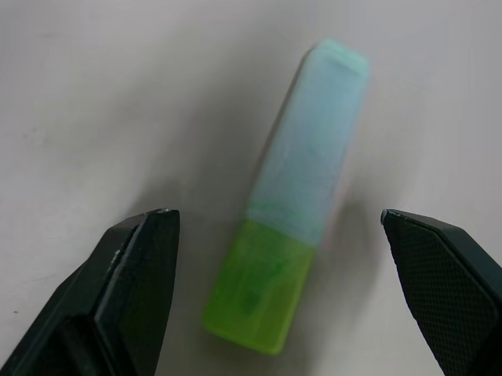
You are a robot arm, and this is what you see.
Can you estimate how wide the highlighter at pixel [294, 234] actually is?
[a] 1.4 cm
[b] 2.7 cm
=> b
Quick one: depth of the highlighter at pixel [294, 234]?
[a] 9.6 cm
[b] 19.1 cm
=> a
